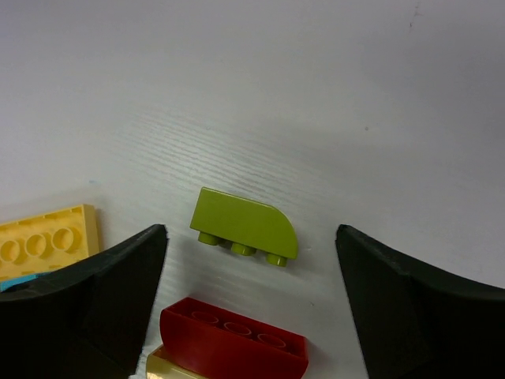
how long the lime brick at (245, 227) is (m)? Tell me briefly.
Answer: From one end to the other, the lime brick at (245, 227) is roughly 0.046 m.
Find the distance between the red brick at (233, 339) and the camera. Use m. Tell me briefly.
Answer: Looking through the camera, the red brick at (233, 339) is about 0.125 m away.
